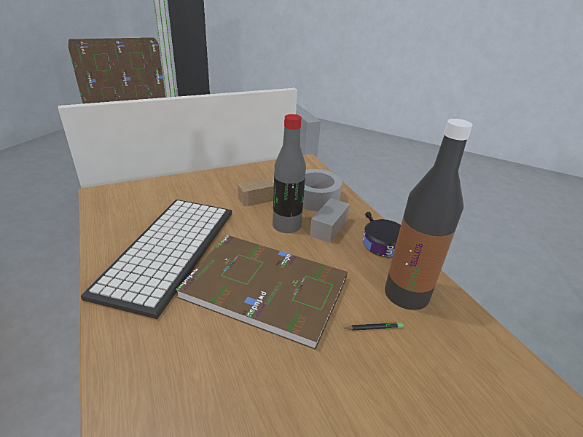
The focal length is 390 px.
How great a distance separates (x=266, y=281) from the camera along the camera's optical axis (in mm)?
637

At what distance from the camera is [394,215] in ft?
8.07

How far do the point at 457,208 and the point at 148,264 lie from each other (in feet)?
1.63

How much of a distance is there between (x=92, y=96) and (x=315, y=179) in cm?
211.9

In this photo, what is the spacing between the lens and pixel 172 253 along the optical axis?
0.69 meters

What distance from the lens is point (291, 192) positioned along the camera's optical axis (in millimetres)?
726

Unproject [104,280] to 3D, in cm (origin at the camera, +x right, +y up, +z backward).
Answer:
(-30.0, -10.0, -61.9)

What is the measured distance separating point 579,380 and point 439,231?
1.51m

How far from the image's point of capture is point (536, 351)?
1644mm

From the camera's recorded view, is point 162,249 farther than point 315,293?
Yes

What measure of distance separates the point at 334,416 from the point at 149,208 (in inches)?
22.34

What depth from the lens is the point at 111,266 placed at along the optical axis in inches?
25.64

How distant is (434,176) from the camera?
51.9 centimetres

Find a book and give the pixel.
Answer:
[266,289]

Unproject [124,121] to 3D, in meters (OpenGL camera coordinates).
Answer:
(-0.425, 0.248, -0.983)

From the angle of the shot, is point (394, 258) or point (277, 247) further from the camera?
point (277, 247)

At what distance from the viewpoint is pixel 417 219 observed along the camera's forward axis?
0.54 m

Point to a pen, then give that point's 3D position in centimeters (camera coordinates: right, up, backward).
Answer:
(374, 326), at (12.6, -16.4, -58.4)

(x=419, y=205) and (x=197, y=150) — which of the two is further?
(x=197, y=150)

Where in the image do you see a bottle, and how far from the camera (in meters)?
[428,224], 0.534 meters
